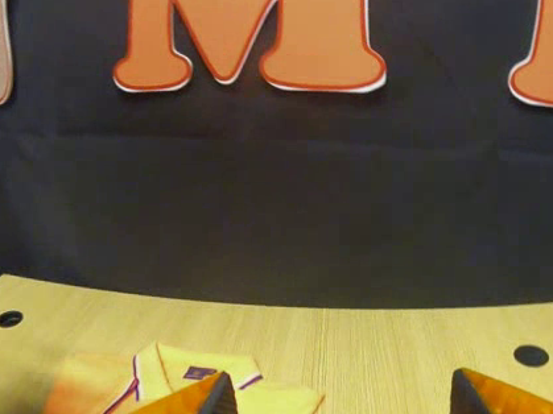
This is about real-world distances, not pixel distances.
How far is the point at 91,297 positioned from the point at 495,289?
66.6cm

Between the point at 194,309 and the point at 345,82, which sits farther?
the point at 194,309

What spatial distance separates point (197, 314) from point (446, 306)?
1.277ft

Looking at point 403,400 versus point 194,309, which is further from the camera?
point 194,309

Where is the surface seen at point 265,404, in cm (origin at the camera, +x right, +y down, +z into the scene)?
(-1.8, 24.8, 42.7)

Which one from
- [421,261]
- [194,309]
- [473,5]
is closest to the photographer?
[473,5]

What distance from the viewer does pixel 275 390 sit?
1.476ft

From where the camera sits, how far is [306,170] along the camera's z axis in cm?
53.8

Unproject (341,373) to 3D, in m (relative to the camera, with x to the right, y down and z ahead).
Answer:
(0.075, 0.237, 0.489)

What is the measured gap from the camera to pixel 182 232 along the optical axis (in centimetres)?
61.7

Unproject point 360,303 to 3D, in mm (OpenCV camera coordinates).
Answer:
(128, 170, 630)

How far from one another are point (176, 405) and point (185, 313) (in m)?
0.538

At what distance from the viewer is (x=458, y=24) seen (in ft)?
1.364

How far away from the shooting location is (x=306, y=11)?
0.440 m

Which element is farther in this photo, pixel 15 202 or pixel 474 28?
pixel 15 202

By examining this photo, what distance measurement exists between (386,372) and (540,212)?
0.326 meters

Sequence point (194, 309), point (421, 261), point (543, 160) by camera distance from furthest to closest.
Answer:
point (194, 309), point (421, 261), point (543, 160)

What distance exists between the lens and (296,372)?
494 mm

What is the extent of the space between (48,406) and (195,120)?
449mm

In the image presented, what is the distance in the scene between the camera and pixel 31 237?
68.4 centimetres

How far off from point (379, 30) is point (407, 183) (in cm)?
22.0

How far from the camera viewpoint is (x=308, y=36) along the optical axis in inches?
17.88

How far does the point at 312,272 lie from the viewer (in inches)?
24.14
